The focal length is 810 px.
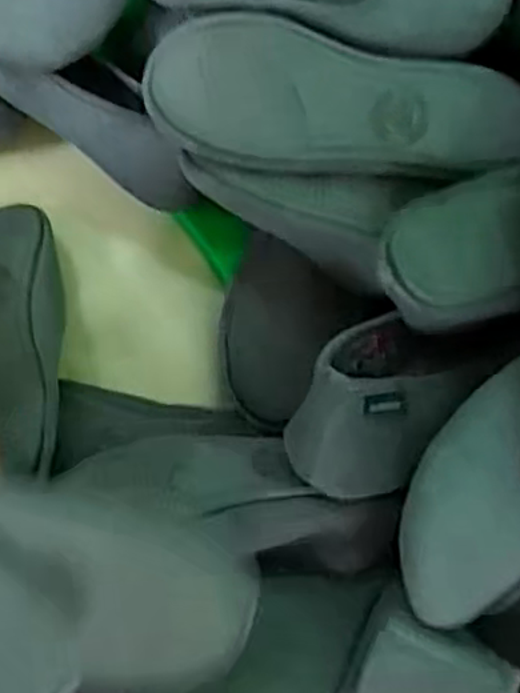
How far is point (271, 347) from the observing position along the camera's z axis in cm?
61.3

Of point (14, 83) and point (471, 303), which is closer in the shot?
point (471, 303)

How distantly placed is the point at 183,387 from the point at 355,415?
0.18 meters

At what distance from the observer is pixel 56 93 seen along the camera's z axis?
1.859ft

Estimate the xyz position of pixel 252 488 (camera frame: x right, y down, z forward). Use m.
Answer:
(-0.007, 0.082, 0.513)

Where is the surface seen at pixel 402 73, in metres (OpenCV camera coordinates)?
(0.086, -0.168, 0.498)

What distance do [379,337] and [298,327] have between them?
80 millimetres

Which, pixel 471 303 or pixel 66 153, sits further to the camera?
pixel 66 153

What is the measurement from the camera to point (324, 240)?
0.52m

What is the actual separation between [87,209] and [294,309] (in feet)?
0.62

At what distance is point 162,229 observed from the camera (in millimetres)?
661

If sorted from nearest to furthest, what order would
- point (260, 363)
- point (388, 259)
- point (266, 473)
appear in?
1. point (388, 259)
2. point (266, 473)
3. point (260, 363)

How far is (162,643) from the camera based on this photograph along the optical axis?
0.45 meters

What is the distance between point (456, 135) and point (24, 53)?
29.8cm

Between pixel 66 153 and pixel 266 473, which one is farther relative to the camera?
pixel 66 153

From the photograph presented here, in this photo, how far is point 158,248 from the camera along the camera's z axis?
0.66 m

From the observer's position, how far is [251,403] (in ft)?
2.01

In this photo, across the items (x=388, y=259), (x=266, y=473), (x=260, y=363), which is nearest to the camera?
(x=388, y=259)

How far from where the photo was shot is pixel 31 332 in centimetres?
56.5

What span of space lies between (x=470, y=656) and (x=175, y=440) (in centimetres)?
21.0

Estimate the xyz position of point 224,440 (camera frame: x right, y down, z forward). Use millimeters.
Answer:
(-26, 59, 558)

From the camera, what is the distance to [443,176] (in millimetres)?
518

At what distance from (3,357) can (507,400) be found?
31.5 centimetres
